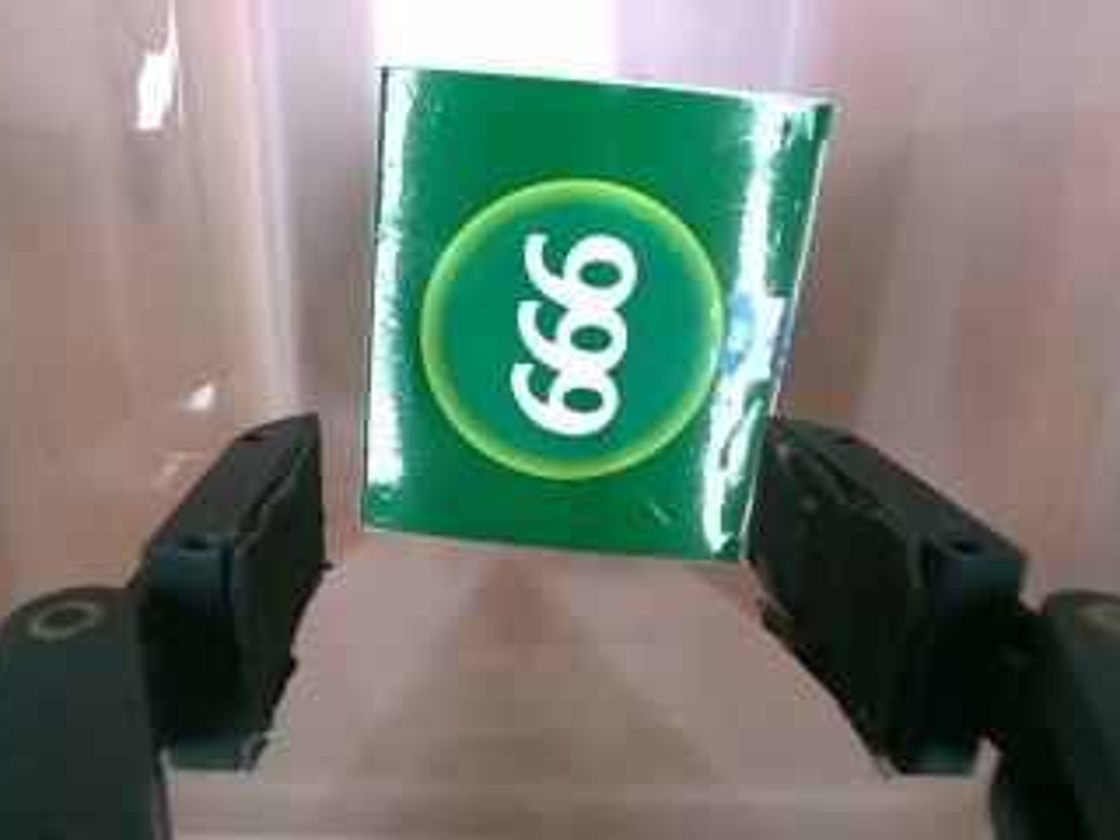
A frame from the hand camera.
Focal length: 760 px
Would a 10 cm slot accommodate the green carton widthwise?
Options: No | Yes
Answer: Yes
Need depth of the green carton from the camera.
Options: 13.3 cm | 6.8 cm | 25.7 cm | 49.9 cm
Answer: 13.3 cm
